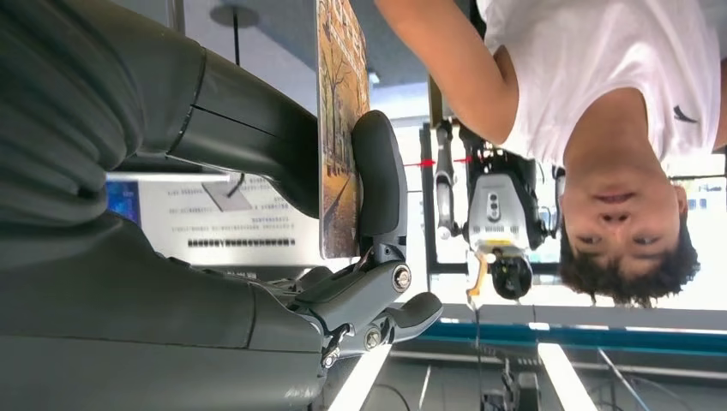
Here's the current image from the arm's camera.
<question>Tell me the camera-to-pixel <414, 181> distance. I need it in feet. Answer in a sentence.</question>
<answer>In this image, the depth of pixel <414, 181> is roughly 18.7 feet.</answer>
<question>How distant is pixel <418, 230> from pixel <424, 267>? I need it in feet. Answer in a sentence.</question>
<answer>The 3D distance between pixel <424, 267> and pixel <418, 230> comes to 1.9 feet.</answer>
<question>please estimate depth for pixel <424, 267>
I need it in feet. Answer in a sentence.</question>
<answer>The depth of pixel <424, 267> is 18.9 feet.</answer>
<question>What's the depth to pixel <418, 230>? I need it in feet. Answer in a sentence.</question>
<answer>The estimated depth of pixel <418, 230> from the camera is 18.8 feet.</answer>
